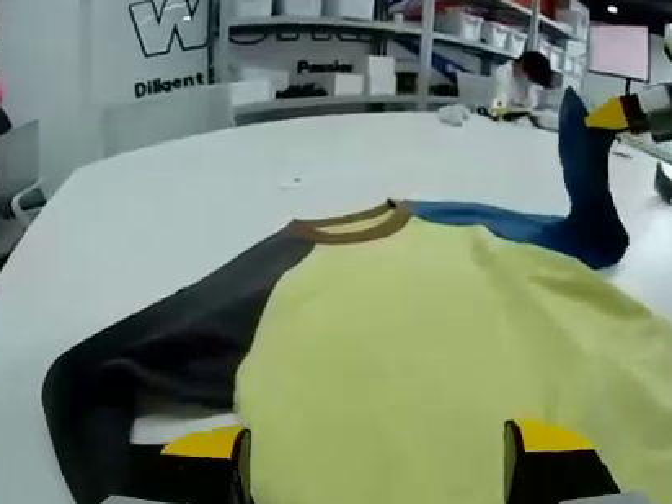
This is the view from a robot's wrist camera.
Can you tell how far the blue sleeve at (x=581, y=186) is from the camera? 29.4 cm
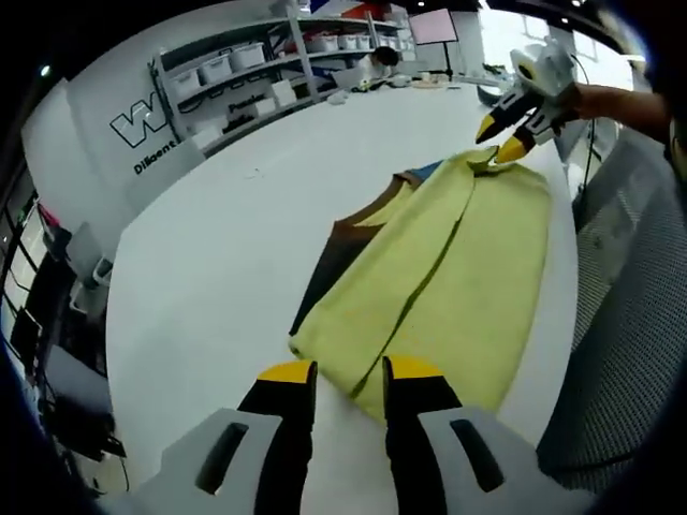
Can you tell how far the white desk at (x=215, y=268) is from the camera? 25.7 cm
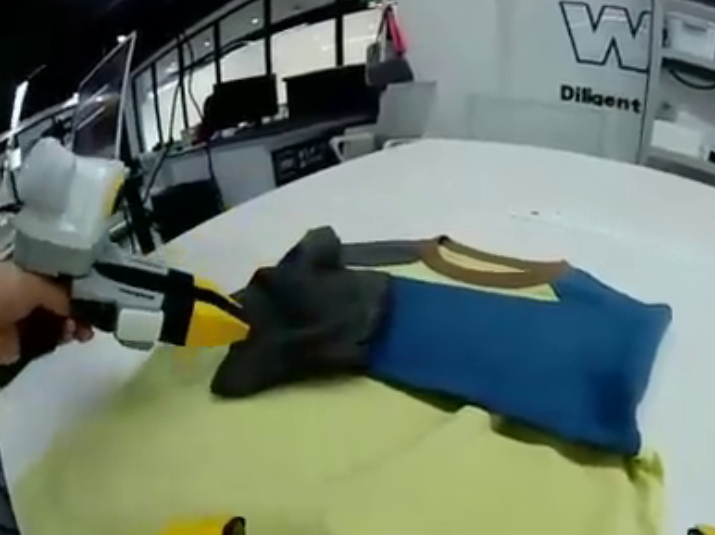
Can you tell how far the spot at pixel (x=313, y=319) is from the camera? 26.4 cm
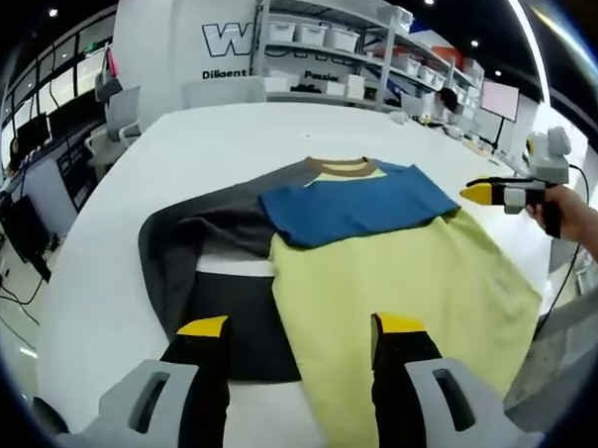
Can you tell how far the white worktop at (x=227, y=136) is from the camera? 45.0 cm
